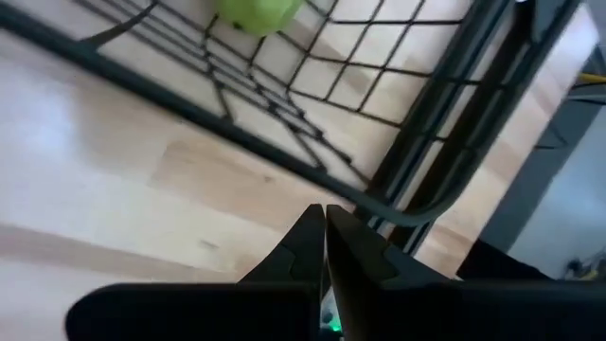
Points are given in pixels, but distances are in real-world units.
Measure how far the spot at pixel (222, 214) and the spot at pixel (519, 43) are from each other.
Around 27.3 cm.

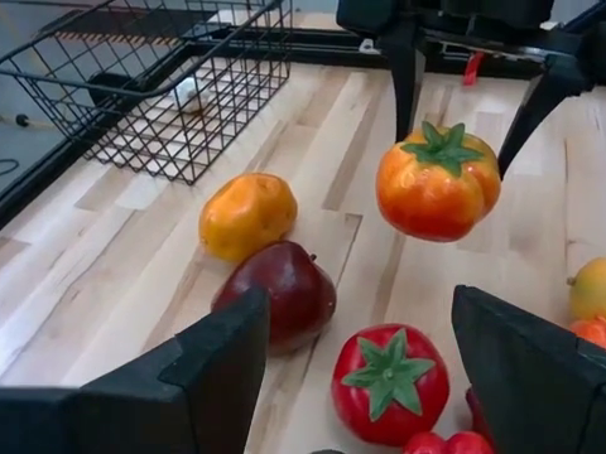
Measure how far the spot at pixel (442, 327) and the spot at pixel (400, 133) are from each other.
Around 14.6 cm.

